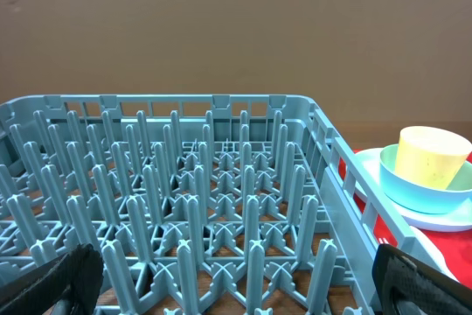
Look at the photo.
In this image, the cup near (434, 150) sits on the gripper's right.
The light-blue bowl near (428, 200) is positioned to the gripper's right.
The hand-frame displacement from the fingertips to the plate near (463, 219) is 10.9 inches to the right, 5.8 inches down and 8.1 inches forward.
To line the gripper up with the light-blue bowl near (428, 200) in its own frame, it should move 9.2 inches to the right and 5.0 inches down.
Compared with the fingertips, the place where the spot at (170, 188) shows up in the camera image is higher.
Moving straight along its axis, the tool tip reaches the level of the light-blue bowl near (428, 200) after 8.5 inches.
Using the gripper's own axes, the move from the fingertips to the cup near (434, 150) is 9.2 inches to the right, 2.6 inches down and 9.1 inches forward.
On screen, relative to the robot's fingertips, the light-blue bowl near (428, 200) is higher.
